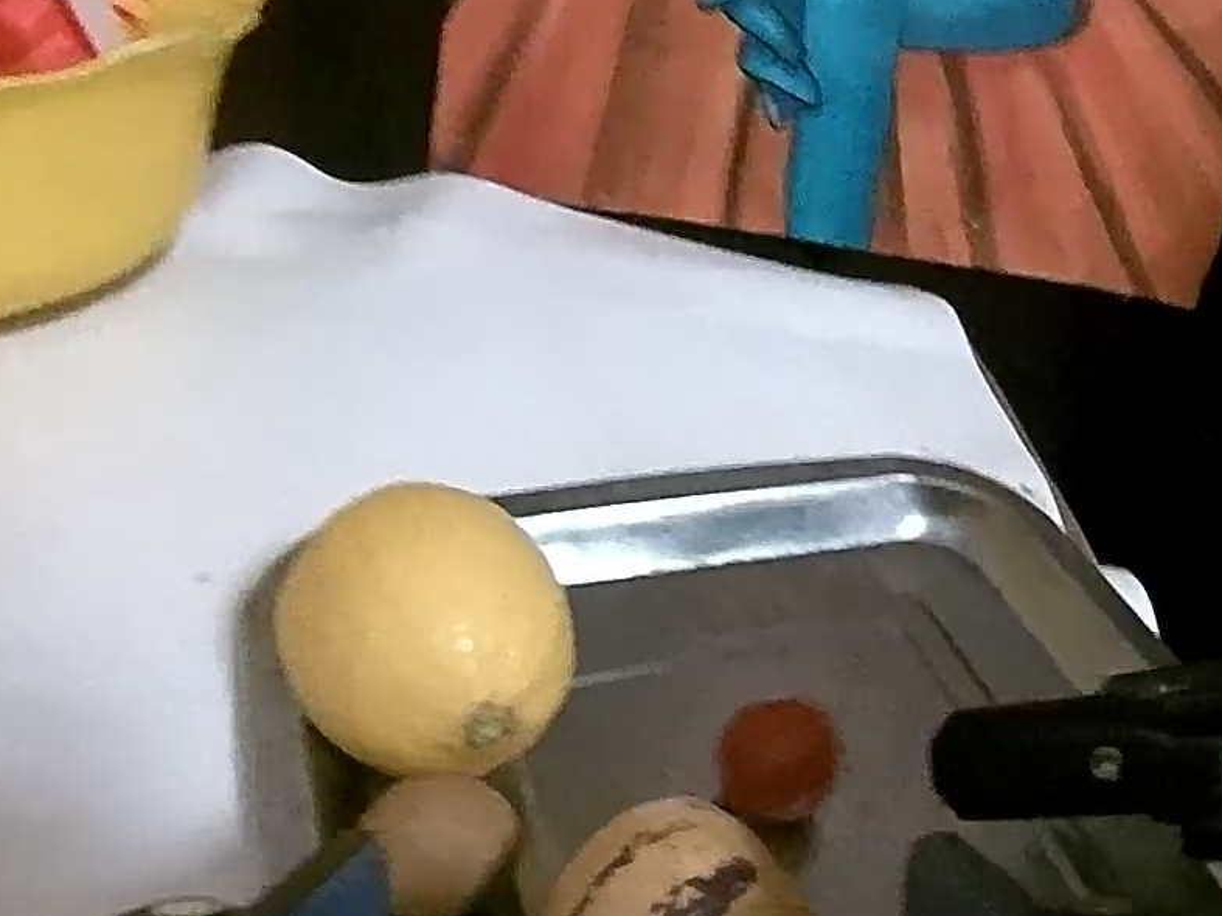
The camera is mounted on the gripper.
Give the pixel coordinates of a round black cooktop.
I can't find the round black cooktop in this picture.
Where in the image do you see the metal tray, and how far from the camera (in centimeters)?
column 792, row 491, 29.9 cm
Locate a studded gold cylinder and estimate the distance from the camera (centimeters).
I don't see the studded gold cylinder anywhere in the frame.
the big yellow lemon how wide
[centimeters] Tell me briefly.
5.5 cm, roughly.
